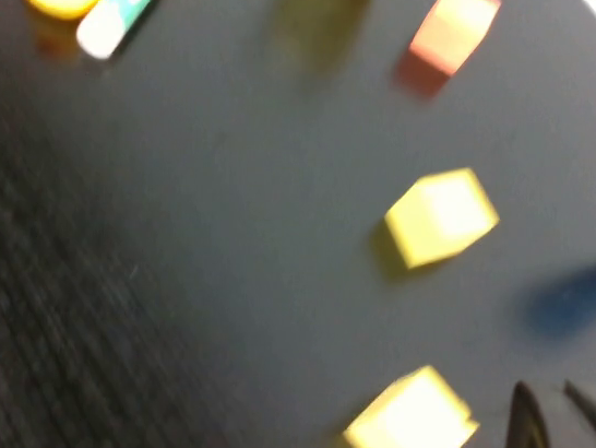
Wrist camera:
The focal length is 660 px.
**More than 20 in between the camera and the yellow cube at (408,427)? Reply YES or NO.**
NO

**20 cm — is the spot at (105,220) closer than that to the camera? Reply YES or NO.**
NO

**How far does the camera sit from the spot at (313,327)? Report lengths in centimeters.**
34.4 cm

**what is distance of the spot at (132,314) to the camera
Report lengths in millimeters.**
315 mm

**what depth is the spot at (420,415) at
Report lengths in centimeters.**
29.5 cm

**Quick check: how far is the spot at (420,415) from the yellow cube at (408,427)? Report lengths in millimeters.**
8 mm

